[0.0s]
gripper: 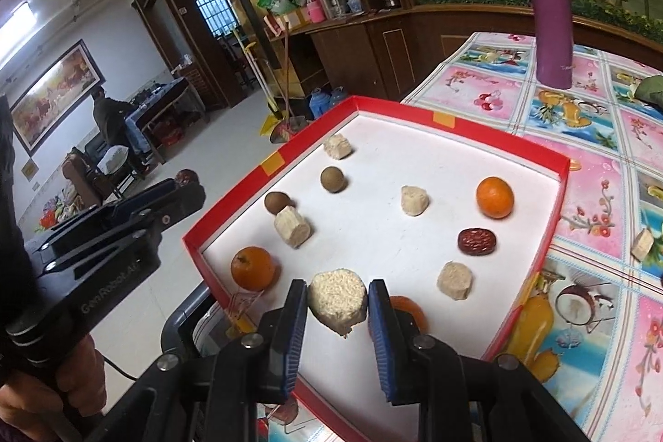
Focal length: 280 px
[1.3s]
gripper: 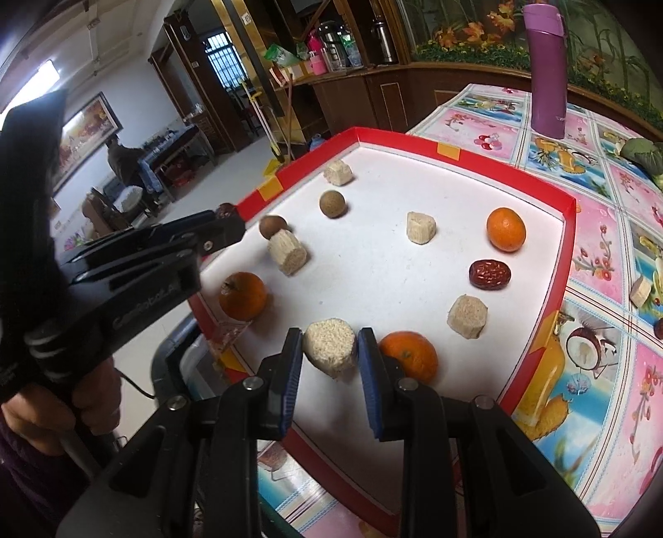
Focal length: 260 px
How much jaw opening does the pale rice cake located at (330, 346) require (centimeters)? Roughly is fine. 3
